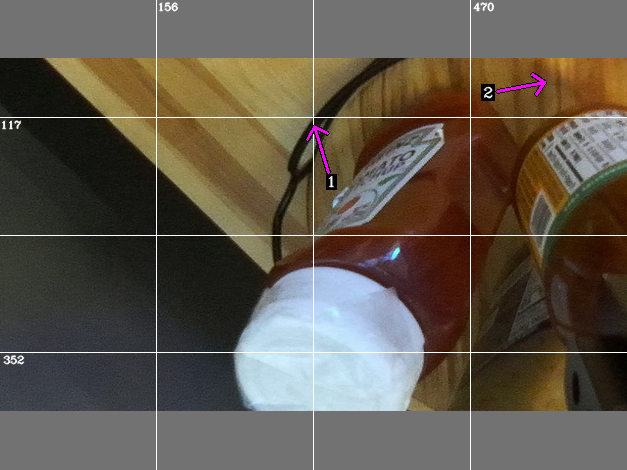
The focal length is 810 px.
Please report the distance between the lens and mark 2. about 31.6 cm
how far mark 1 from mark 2 about 9.5 cm
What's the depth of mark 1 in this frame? about 33.7 cm
